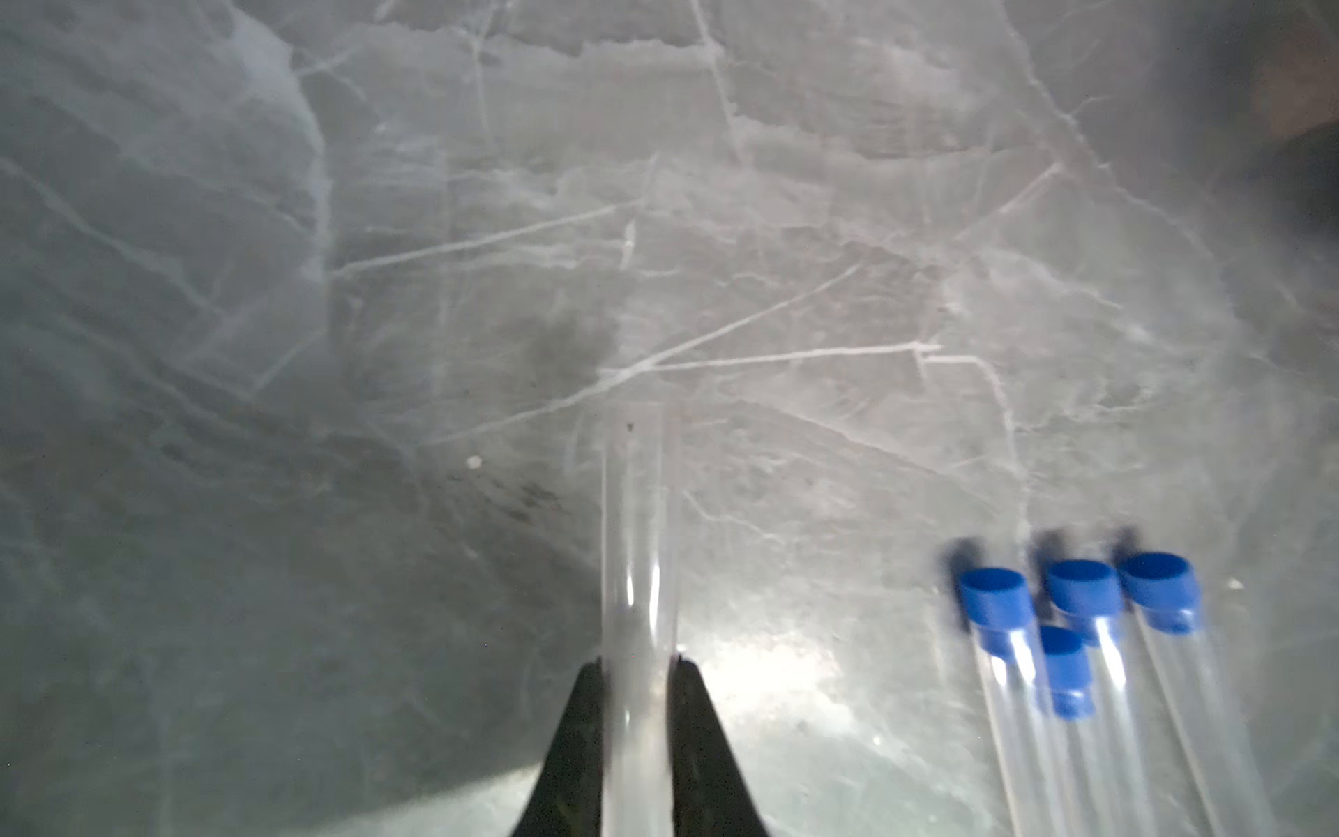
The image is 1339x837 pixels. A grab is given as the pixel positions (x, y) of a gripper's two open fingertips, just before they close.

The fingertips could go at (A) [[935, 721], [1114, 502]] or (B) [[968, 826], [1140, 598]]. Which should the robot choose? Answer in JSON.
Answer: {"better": "A", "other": "slips"}

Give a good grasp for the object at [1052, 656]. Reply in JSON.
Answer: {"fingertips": [[981, 724], [1087, 507]]}

